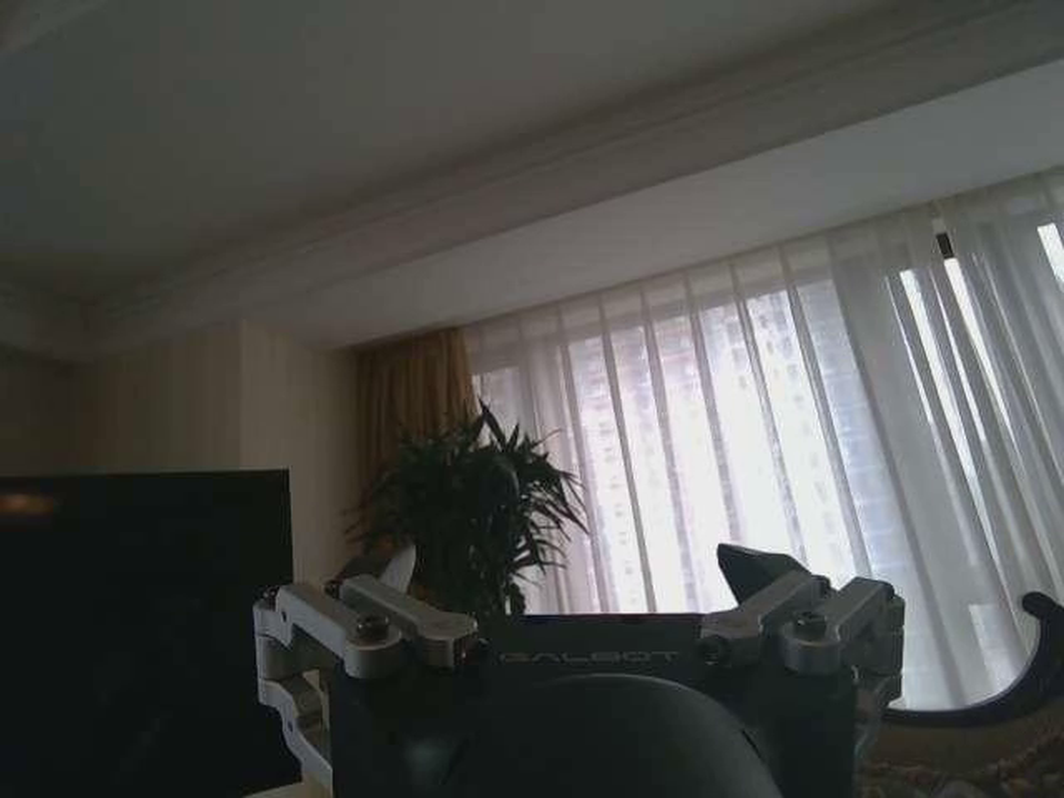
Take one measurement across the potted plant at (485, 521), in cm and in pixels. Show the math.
Physical size: about 58.7 cm
Edge pixels: (397, 453), (546, 568)
Size in pixels = sqrt((546 - 397)^2 + (568 - 453)^2) = 188 px
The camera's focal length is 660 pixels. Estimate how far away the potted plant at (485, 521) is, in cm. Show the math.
Depth = focal length * physical size / size in pixels = 660 * 58.7 / 188 = 206.1 cm
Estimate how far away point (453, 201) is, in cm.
210.5
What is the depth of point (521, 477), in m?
2.081
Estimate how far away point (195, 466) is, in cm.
229.6
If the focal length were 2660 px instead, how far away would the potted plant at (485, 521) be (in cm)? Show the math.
Depth = focal length * physical size / size in pixels = 2660 * 58.7 / 188 = 830.5 cm
